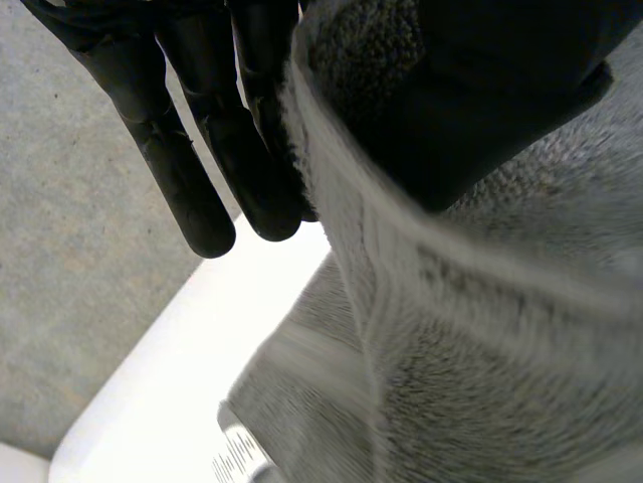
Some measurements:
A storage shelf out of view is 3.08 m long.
**Question:** camera to pixel <102, 362> distance pls
**Answer:** 62.0 centimetres.

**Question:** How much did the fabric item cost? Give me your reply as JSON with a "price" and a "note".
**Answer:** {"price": null, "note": "The photo doesn't show what it cost, so I can't tell."}

**Question:** how far away is pixel <244, 314> from the camera in this shot
**Answer:** 46.9 centimetres.

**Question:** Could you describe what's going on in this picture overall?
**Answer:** A black robotic hand or gripper is close to a fuzzy grey cloth, which fills much of the right side of the view. Beneath the cloth is a bright white surface, and a speckled grey surface that looks like a floor shows on the left. Parts of the cloth are blurry because they are so near the camera.

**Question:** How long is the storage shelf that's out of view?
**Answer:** 3.08 m

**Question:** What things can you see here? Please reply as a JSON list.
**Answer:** ["black gripper fingers", "fuzzy grey cloth", "small white tag with dark markings", "white surface", "speckled grey floor-like surface"]

